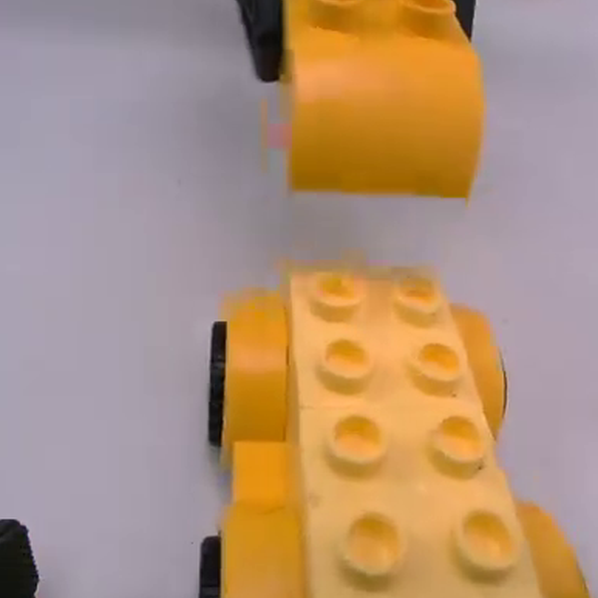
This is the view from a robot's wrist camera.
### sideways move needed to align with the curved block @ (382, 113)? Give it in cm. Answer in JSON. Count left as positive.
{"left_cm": -1.0}

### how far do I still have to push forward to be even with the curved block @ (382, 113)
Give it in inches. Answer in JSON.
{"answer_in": 1.5}

